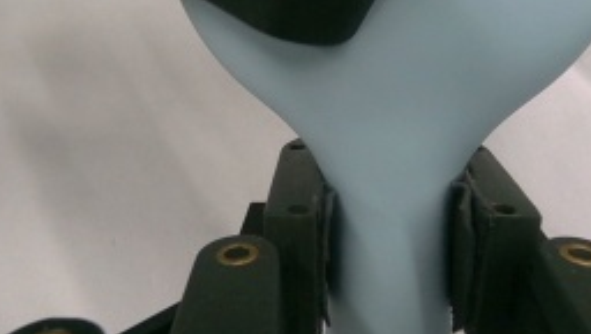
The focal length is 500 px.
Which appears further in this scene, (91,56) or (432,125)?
(91,56)

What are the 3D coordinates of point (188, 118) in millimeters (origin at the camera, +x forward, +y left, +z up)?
(208, 43, 20)

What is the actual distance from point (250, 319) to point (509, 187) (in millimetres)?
47

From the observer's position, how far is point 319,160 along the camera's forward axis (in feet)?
0.28

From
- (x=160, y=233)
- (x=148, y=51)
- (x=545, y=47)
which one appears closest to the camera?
(x=545, y=47)

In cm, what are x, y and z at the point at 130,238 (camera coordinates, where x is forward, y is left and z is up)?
(18.4, 5.8, -2.5)

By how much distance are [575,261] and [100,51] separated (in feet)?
0.70

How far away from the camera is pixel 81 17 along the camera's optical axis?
0.24 m

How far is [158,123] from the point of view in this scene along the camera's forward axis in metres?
0.21

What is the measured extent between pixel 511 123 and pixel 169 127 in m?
0.14

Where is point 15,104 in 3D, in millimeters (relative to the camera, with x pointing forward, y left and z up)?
(216, 114, 26)

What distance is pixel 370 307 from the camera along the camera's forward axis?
0.09 metres

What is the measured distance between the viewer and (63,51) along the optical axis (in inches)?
9.01

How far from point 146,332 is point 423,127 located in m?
0.05

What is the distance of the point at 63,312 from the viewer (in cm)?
17.4

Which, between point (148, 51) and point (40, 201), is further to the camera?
point (148, 51)

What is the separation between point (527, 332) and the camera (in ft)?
0.23

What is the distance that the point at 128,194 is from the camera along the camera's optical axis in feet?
0.63

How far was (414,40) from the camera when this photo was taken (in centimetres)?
7.0

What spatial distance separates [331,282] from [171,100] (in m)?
0.14

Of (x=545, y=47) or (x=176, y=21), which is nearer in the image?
(x=545, y=47)

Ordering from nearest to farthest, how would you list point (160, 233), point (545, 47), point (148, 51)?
point (545, 47) < point (160, 233) < point (148, 51)

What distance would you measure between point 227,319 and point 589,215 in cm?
16.6
